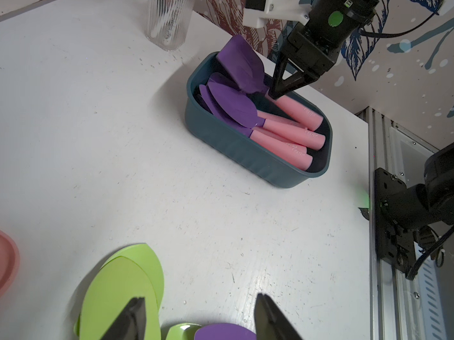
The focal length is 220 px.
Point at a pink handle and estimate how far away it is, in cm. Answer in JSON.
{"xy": [293, 156], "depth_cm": 33.4}
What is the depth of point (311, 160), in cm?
34.0
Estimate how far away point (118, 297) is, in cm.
21.2
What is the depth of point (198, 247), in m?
0.279
